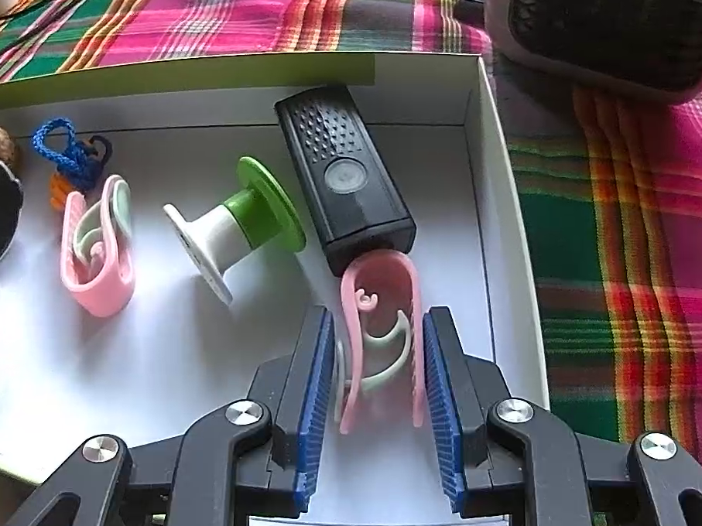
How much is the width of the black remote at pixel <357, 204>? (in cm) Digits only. 2.5
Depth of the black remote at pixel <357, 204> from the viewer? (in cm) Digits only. 13.6
